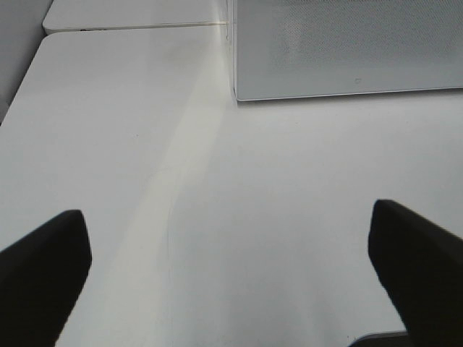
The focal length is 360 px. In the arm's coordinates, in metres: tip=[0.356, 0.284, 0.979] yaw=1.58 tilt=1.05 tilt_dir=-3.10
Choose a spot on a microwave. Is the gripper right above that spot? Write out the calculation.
Microwave: pixel (296, 48)
Going straight down, the gripper lands: below the image
Error right in the image ~ 0.084 m
Error up in the image ~ 0.357 m
Image right, in the arm's axes = (cos(yaw), sin(yaw)) = (cos(1.58), sin(1.58)) = (-0.009, 1.000)
Image up, in the arm's axes = (-sin(yaw), cos(yaw)) = (-1.000, -0.009)
Move = error right * image right + error up * image up = 0.084 * (-0.009, 1.000) + 0.357 * (-1.000, -0.009) = (-0.358, 0.081) m
Goal = tip + move = (0.356, 0.284) + (-0.358, 0.081) = (-0.002, 0.365) m
Distance to move = sqrt((-0.358)**2 + 0.081**2) = 0.367 m
Lined up (within 0.02 m)? 0.367 >= 0.02, so no
